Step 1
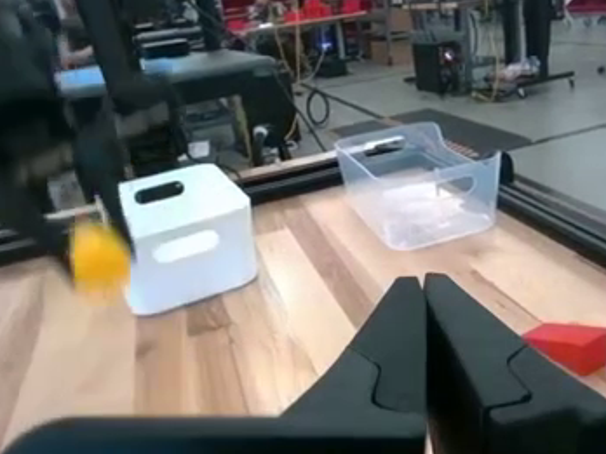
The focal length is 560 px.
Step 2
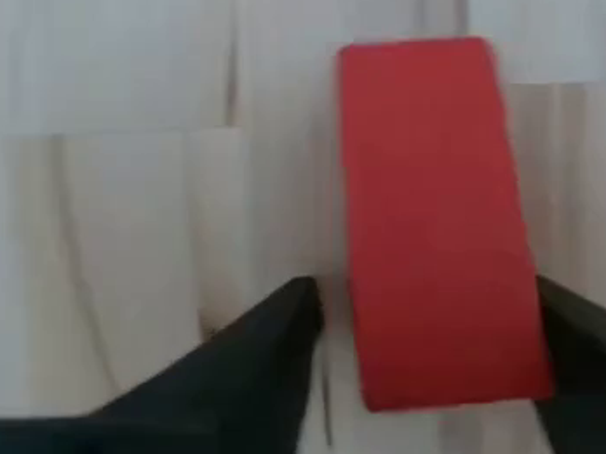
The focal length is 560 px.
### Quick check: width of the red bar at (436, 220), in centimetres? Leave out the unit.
2.4

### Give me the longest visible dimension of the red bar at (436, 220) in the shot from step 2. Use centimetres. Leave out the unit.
5.2

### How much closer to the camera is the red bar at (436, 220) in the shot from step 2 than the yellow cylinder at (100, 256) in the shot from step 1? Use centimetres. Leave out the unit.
23.6

